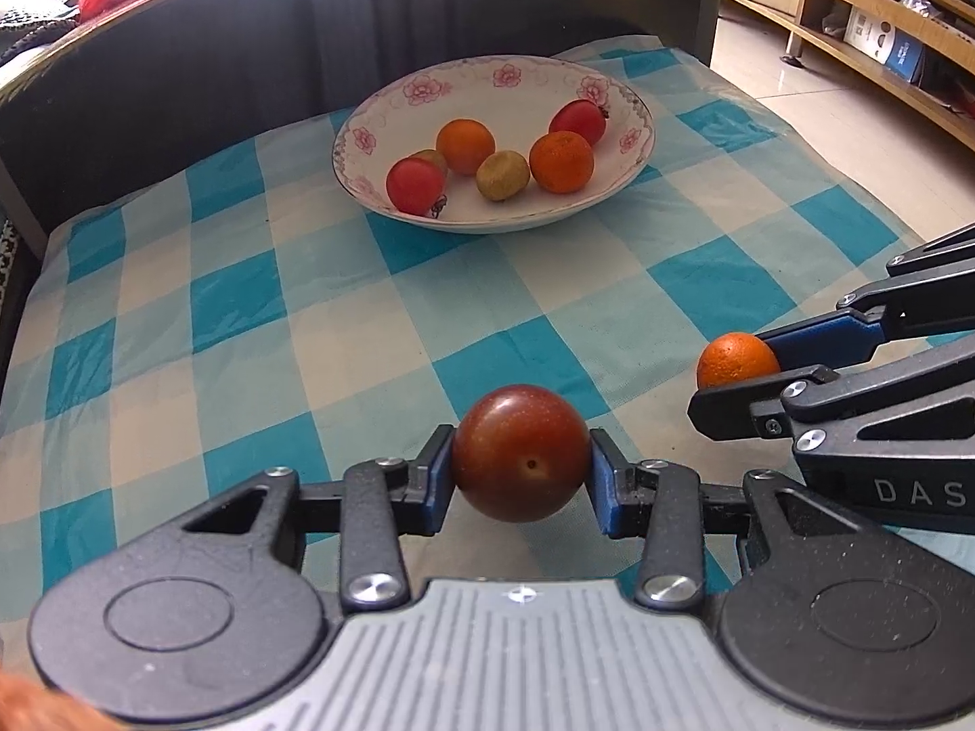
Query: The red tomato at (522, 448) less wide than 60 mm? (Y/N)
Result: Y
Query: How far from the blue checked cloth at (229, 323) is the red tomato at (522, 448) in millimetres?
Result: roughly 183 mm
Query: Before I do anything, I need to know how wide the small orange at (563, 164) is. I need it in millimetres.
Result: roughly 34 mm
